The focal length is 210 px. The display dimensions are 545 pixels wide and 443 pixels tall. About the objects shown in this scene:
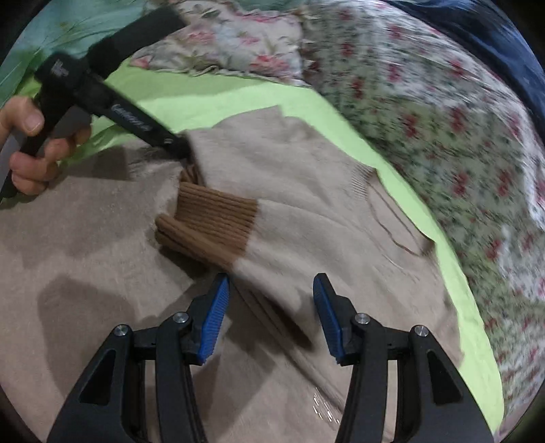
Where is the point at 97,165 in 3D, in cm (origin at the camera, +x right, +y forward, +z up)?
(-16.5, 14.4, 5.6)

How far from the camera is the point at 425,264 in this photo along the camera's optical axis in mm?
219

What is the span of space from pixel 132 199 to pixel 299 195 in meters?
0.147

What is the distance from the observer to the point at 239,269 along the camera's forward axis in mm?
120

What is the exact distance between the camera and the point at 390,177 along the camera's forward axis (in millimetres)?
309

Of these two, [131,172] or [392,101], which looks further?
[392,101]

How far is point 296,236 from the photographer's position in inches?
6.15

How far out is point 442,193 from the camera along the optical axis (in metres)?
0.293

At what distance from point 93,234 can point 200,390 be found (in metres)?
0.137

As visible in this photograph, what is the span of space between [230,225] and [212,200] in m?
0.021

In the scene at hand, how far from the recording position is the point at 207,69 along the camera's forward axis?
0.309m

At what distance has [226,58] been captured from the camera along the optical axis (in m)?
0.320

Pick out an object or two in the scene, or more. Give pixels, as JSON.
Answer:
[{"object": "dark blue fabric", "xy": [477, 37]}]

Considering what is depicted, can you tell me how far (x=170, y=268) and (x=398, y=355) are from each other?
0.145 metres

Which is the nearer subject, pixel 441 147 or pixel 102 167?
pixel 102 167

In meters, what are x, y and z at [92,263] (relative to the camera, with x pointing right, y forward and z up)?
(-0.130, 0.110, -0.029)

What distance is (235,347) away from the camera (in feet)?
0.401

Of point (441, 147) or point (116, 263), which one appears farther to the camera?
point (441, 147)
